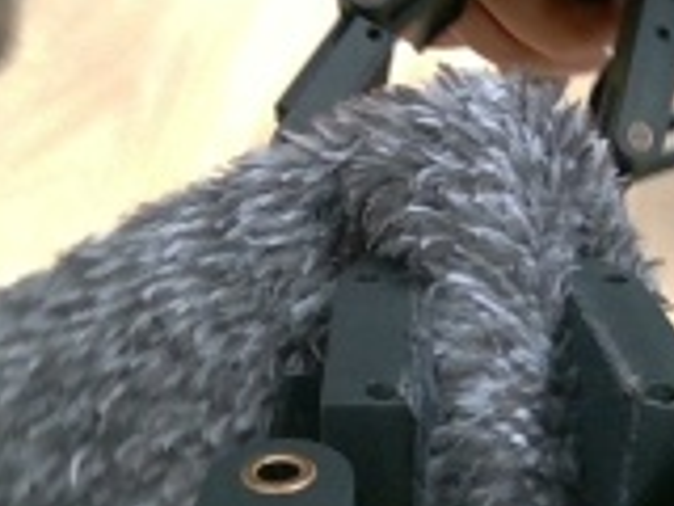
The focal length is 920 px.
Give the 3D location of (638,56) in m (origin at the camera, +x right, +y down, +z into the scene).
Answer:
(0.060, -0.039, 0.177)

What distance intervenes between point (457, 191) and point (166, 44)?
30.8 centimetres

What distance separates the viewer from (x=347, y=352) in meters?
0.084

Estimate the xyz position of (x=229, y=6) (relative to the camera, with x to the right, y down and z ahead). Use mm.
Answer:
(-47, -110, 413)

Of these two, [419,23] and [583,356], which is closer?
[583,356]

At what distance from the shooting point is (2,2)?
0.338 meters

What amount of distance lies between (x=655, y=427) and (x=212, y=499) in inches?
1.44

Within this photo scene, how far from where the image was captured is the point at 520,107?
0.112 meters

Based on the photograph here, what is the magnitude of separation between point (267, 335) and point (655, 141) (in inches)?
4.15

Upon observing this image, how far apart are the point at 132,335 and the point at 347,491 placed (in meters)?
0.038

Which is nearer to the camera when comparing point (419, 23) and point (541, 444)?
point (541, 444)

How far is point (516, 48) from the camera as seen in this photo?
254 mm

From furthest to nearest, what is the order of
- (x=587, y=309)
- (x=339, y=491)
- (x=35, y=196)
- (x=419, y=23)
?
(x=35, y=196), (x=419, y=23), (x=587, y=309), (x=339, y=491)

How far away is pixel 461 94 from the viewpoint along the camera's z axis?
0.369 feet

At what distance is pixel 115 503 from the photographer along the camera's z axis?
0.095m

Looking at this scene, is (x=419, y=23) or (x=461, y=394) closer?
(x=461, y=394)

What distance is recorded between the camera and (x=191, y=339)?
0.098m

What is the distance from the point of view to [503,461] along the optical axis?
0.084m

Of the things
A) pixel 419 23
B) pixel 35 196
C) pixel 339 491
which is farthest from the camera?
pixel 35 196

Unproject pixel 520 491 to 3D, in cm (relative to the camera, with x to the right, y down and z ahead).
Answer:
(1.7, 2.2, 8.3)

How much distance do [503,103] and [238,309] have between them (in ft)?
0.136

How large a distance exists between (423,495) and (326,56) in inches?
4.50

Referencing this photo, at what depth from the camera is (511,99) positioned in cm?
11.3
